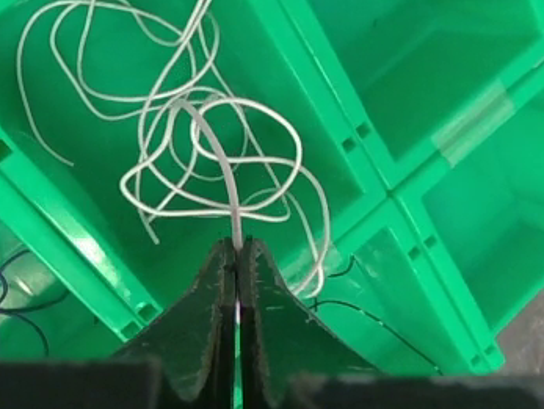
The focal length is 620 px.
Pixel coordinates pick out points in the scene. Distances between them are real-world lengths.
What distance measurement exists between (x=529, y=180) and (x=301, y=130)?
0.652 feet

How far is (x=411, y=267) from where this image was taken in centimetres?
30.7

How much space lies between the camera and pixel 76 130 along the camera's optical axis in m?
0.289

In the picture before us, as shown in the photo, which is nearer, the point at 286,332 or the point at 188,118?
the point at 286,332

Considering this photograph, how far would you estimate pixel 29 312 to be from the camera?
305mm

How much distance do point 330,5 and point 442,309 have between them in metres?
0.172

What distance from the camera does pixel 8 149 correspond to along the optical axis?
0.210 metres

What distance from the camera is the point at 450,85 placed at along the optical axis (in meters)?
0.310

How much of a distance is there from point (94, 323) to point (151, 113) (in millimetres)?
114

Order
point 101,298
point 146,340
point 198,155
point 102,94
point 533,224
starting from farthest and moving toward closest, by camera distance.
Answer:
1. point 533,224
2. point 198,155
3. point 102,94
4. point 101,298
5. point 146,340

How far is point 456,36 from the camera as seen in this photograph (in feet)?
1.125

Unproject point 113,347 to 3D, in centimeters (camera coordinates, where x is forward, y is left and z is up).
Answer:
(30.9, 8.0, -7.2)

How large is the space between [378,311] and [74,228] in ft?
0.749

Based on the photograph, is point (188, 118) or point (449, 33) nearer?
point (188, 118)

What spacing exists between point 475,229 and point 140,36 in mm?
266

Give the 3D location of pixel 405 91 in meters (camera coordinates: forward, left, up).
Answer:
(0.329, -0.071, 0.060)

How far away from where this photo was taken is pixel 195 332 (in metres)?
0.091

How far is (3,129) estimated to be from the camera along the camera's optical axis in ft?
0.690

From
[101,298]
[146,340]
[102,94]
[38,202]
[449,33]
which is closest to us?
[146,340]

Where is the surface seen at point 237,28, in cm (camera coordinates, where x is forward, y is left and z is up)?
(25.7, 1.5, 7.4)

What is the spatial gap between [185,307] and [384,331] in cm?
32.6

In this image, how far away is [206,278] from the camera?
12.0cm
